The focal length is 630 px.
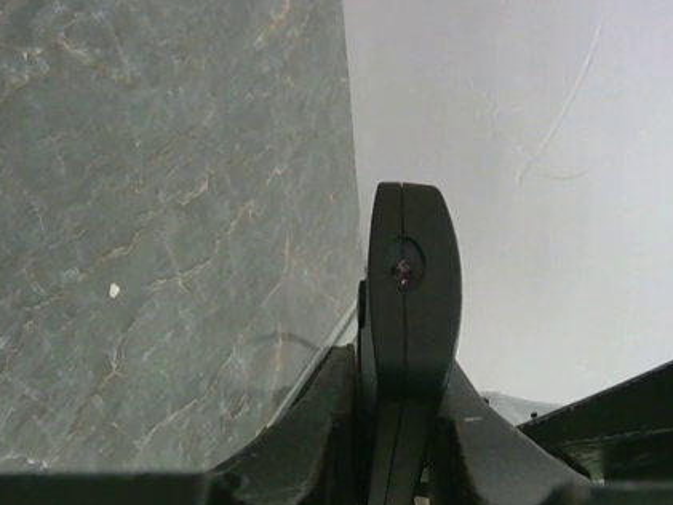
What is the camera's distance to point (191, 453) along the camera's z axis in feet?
1.162

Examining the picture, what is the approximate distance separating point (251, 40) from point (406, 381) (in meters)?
0.399

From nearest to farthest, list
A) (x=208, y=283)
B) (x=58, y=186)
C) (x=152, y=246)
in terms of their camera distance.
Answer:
(x=58, y=186), (x=152, y=246), (x=208, y=283)

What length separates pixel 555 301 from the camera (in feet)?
2.487

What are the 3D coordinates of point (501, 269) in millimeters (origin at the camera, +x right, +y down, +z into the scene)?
(204, 21, 761)

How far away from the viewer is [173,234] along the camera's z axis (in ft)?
1.120

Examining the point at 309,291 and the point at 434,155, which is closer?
the point at 309,291

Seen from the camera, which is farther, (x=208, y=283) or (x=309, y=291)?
(x=309, y=291)

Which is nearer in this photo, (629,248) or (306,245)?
(306,245)

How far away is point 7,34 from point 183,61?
12.5cm

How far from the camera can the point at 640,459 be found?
6.38 inches

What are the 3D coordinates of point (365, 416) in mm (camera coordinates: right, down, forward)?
(5, 28, 105)

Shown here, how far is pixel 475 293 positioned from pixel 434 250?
706mm

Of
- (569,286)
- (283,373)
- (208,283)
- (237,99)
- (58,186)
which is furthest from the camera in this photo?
(569,286)

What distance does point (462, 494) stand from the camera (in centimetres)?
7.1

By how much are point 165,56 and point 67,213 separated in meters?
0.115

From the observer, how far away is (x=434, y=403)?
0.092 metres

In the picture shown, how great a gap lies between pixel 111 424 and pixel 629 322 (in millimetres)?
651

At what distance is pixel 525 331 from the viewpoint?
78.0cm

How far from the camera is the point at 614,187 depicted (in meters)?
0.699

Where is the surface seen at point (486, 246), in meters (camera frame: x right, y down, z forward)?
(0.185, -0.007, 0.756)

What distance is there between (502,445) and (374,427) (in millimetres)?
20

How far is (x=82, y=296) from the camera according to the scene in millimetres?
271
